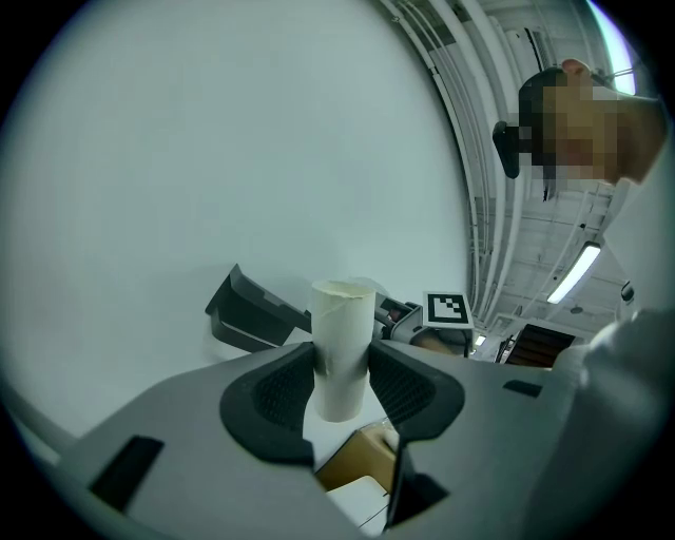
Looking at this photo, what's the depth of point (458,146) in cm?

93.1 cm

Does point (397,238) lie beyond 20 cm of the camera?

yes

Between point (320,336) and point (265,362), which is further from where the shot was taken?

point (320,336)

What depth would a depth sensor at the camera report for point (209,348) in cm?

21.3 cm

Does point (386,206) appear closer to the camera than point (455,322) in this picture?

no

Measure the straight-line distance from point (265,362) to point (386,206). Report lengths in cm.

46.3 cm

